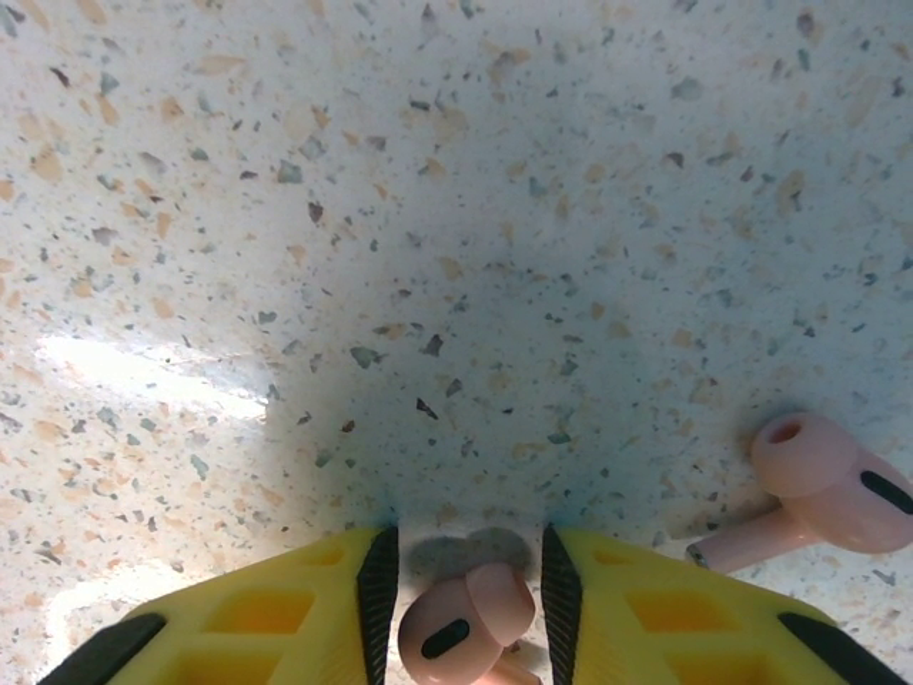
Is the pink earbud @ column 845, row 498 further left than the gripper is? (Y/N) N
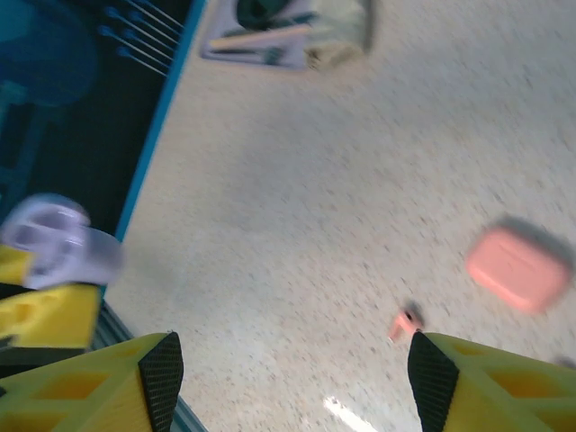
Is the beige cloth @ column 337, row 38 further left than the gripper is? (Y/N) N
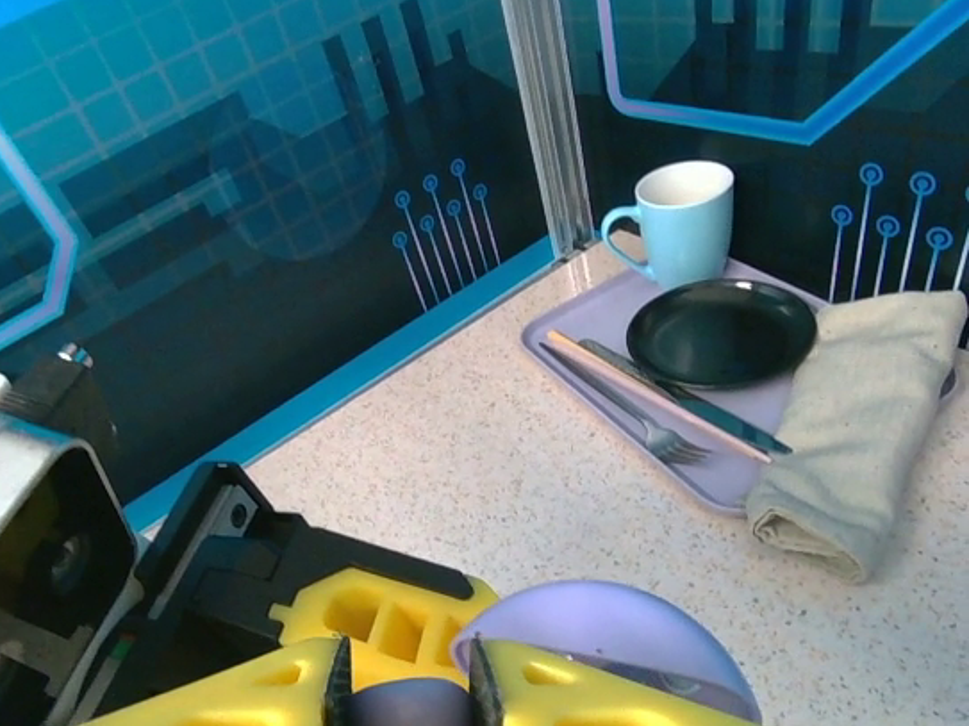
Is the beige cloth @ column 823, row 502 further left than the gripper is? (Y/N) N
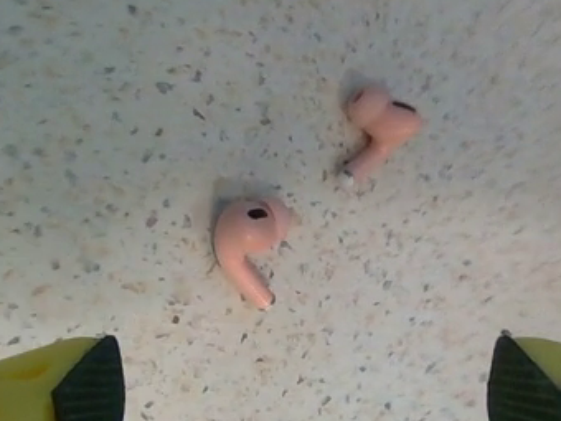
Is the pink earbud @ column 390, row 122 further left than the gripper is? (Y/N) N
